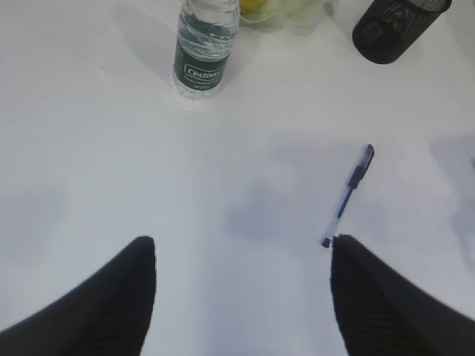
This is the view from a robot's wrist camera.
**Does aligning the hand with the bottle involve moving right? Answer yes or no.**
No

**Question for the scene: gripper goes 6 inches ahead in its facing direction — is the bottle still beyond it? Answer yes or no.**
Yes

